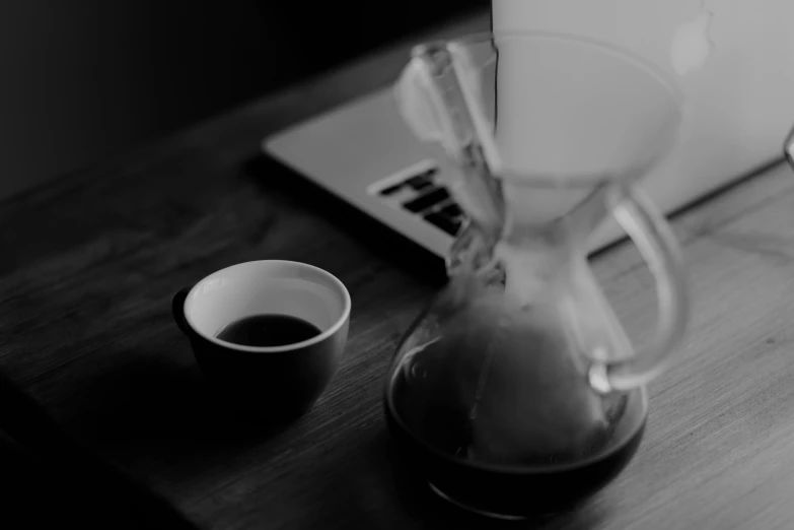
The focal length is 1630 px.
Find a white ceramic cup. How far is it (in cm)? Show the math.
Position in the image: (268, 363)
Endpoints: (172, 305), (341, 355)
Size in the image = sqrt((341 - 172)^2 + (355 - 305)^2) = 176 px
True size: about 8.9 cm
Depth = focal length * true size / size in the image = 1630 * 8.9 / 176 = 82.4 cm
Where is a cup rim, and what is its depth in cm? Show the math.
Position in the image: (281, 347)
Endpoints: (186, 317), (350, 305)
Size in the image = sqrt((350 - 186)^2 + (317 - 305)^2) = 164 px
True size: about 8.2 cm
Depth = focal length * true size / size in the image = 1630 * 8.2 / 164 = 81.5 cm
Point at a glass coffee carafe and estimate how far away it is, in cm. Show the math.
Position in the image: (527, 272)
Endpoints: (515, 516), (552, 37)
Size in the image = sqrt((552 - 515)^2 + (516 - 37)^2) = 480 px
True size: about 21.8 cm
Depth = focal length * true size / size in the image = 1630 * 21.8 / 480 = 74.0 cm
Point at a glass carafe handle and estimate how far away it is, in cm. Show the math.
Position in the image: (667, 292)
Endpoints: (647, 382), (653, 205)
Size in the image = sqrt((653 - 647)^2 + (382 - 205)^2) = 177 px
True size: about 7.5 cm
Depth = focal length * true size / size in the image = 1630 * 7.5 / 177 = 69.1 cm
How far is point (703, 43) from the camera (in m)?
0.937
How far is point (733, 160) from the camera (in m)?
1.039
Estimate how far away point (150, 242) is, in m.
1.009
